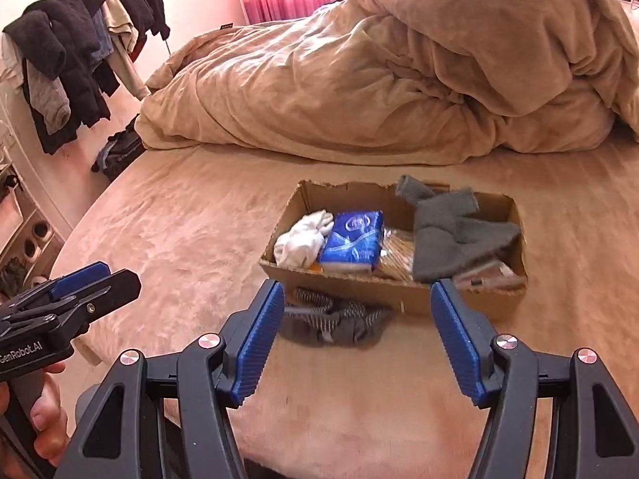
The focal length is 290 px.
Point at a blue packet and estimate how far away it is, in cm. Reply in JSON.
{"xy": [352, 246], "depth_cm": 28.7}
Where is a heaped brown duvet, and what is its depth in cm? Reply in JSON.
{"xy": [489, 42], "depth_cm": 28.2}
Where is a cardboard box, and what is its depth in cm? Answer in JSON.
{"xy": [408, 297], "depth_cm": 24.8}
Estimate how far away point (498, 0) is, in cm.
23.5
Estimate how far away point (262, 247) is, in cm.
37.0
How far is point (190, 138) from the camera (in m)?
0.64
